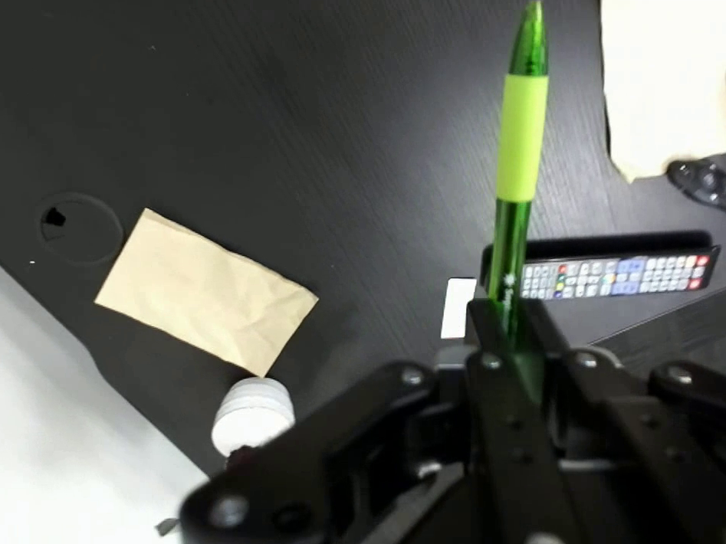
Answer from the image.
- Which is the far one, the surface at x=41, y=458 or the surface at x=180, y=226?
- The surface at x=41, y=458.
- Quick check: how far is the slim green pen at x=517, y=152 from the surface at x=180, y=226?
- About 15.2 in apart.
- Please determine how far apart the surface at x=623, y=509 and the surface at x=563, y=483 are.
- Approximately 0.5 in.
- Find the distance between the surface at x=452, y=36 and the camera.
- The camera is 16.0 in from the surface at x=452, y=36.
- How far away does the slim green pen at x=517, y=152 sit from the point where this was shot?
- It's roughly 5.4 in from the lens.
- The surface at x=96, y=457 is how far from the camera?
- Estimated at 26.0 in.
